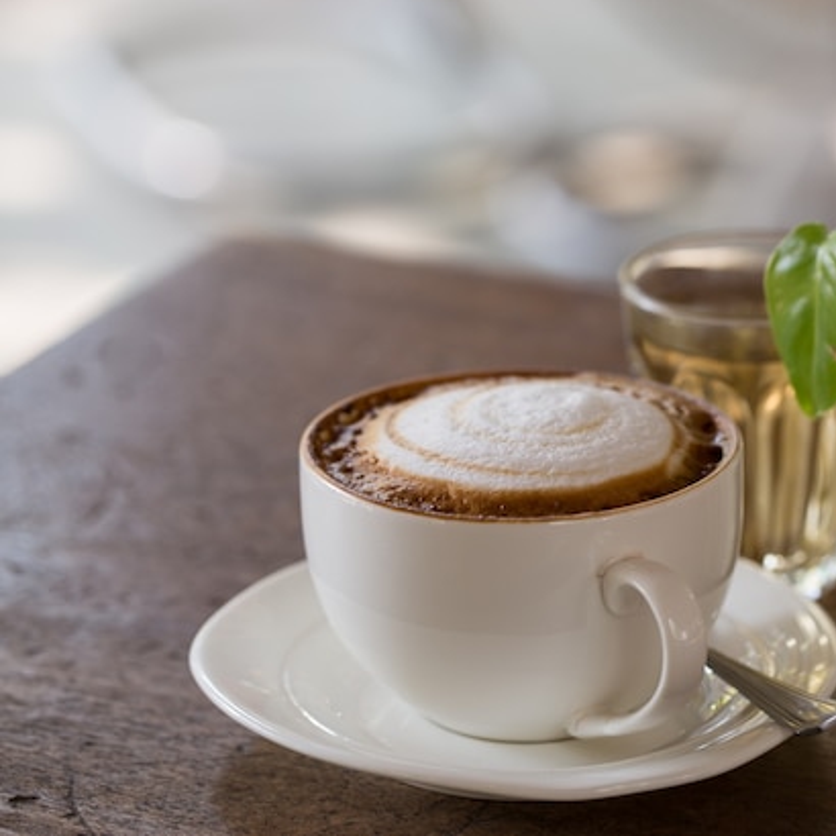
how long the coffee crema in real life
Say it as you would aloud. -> Four inches.
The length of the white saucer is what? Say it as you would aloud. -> Six inches.
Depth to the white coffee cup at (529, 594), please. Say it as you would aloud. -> Twenty-two inches.
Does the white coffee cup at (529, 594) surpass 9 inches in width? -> Nope.
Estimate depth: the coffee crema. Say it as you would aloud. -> Twenty-three inches.
